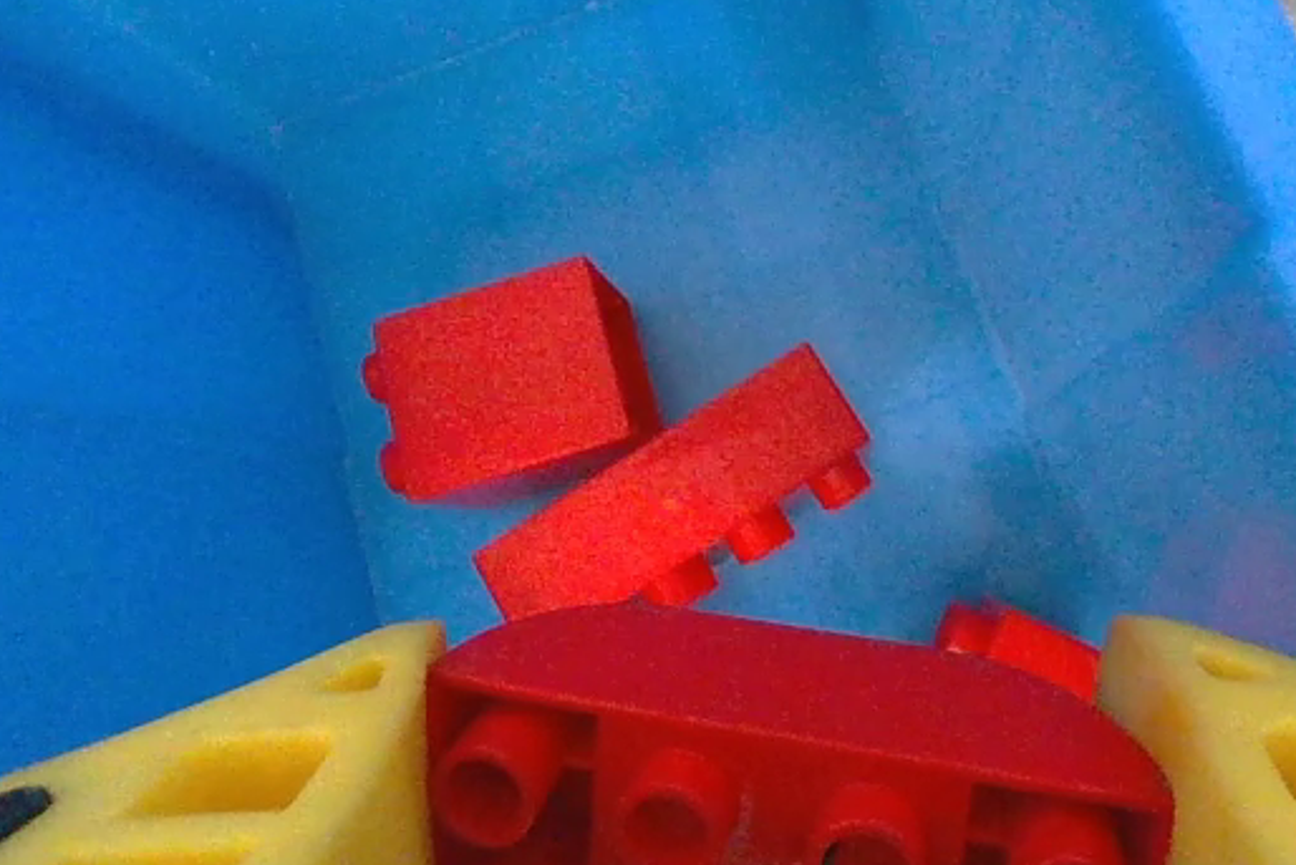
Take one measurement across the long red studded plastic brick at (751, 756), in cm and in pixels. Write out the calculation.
Real span ≈ 5.2 cm
Edge pixels: (429, 756), (1148, 756)
Span in the image = 1148 − 429 = 719 px
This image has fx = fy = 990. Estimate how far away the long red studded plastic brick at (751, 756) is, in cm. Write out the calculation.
Distance = focal length × real span / span in the image = 990 × 5.2 / 719 = 7.2 cm
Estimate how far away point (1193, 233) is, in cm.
9.5
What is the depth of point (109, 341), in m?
0.141
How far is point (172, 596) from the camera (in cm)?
13.6
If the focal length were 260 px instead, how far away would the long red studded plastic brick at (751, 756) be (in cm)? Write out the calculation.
Distance = focal length × real span / span in the image = 260 × 5.2 / 719 = 1.9 cm
